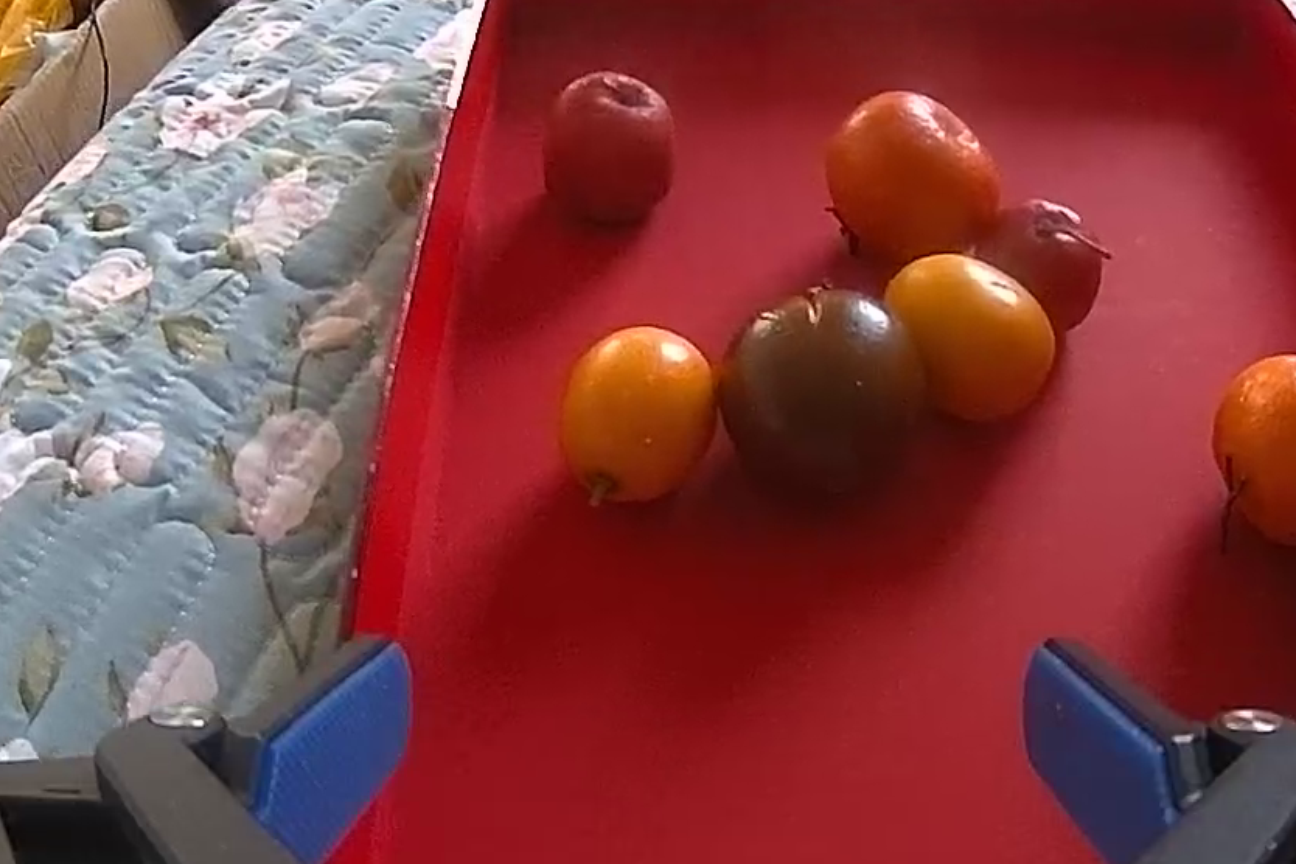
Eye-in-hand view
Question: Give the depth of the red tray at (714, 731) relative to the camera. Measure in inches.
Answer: around 7.9 inches

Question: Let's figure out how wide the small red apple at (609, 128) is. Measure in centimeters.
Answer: around 3.1 centimeters

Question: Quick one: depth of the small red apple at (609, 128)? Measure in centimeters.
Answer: around 27.1 centimeters

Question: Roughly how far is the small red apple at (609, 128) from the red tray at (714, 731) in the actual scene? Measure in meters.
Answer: around 0.143 meters

